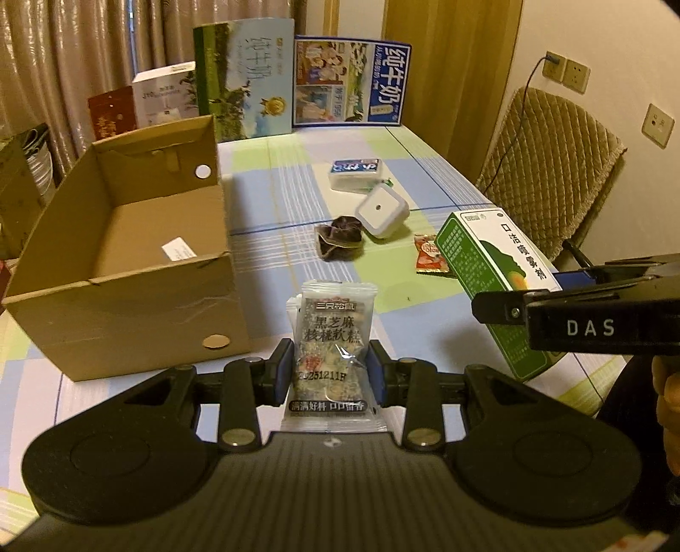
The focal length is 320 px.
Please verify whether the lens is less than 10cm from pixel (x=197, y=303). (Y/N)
N.
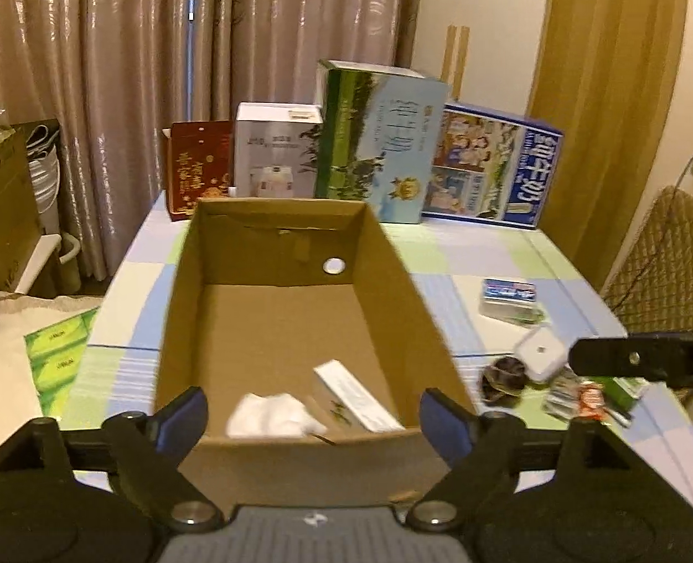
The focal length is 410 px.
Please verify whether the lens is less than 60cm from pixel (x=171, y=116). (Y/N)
N.
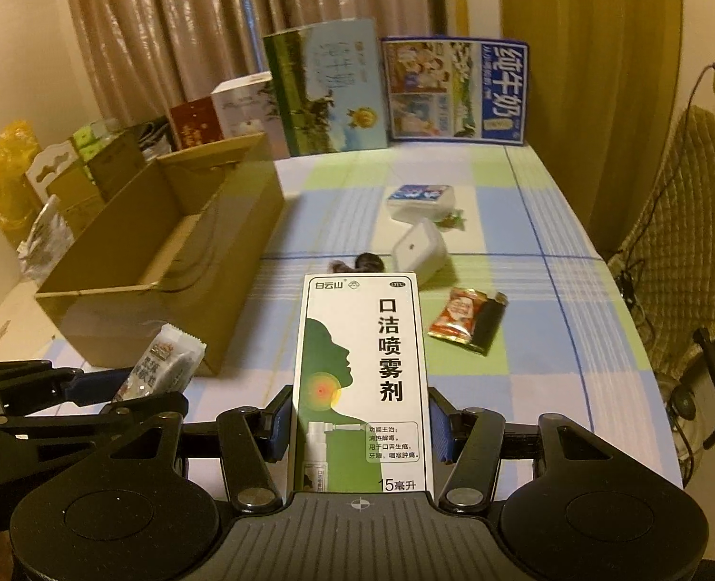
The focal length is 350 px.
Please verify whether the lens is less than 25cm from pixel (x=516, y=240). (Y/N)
N.
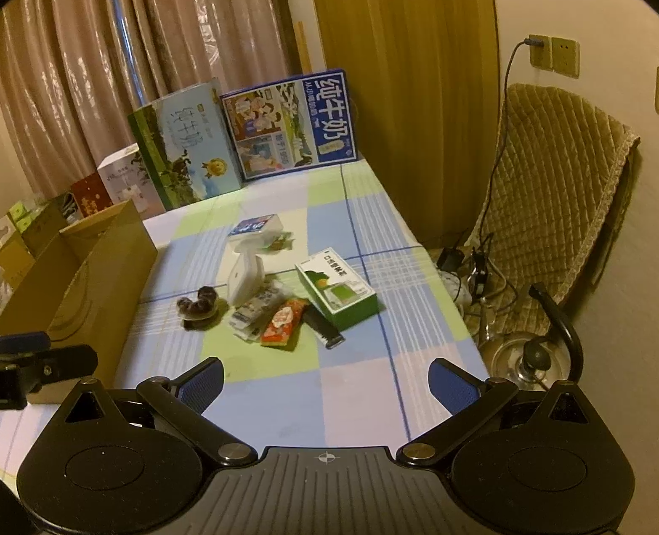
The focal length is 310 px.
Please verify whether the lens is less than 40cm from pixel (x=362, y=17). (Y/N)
N.
